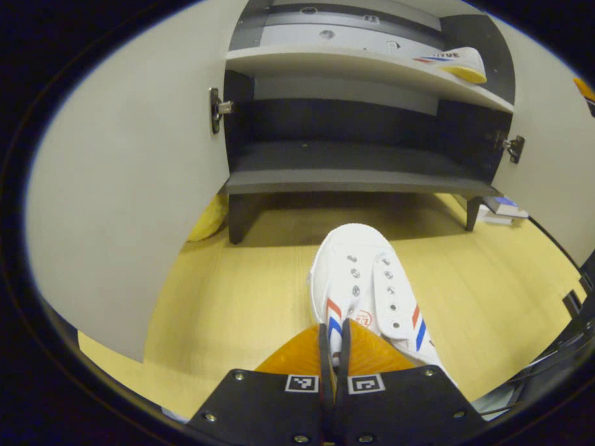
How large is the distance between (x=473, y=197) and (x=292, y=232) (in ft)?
1.26

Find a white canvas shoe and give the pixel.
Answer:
[364, 284]

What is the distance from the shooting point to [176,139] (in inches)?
4.97

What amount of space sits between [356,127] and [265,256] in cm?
40.3

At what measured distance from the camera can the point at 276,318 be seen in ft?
0.74

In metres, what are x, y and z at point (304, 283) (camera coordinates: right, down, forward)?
(0.008, 0.092, 0.269)

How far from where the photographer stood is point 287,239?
0.34 m

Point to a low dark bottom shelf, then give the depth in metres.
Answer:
(351,172), 0.269 metres

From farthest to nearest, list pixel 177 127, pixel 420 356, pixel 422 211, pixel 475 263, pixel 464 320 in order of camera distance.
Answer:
pixel 422 211
pixel 475 263
pixel 464 320
pixel 177 127
pixel 420 356

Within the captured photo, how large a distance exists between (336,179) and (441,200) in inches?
14.71

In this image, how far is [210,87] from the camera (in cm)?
15.2

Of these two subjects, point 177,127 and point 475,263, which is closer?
point 177,127

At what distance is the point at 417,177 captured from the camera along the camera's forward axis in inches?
10.29

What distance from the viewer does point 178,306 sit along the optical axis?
23.5 cm

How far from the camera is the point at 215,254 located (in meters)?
0.32

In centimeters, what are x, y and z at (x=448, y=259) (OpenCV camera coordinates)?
(25.4, 7.2, 27.8)

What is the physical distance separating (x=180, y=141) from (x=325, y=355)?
0.19 m

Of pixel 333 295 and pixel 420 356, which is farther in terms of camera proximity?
pixel 333 295

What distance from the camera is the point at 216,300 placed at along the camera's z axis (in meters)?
0.25
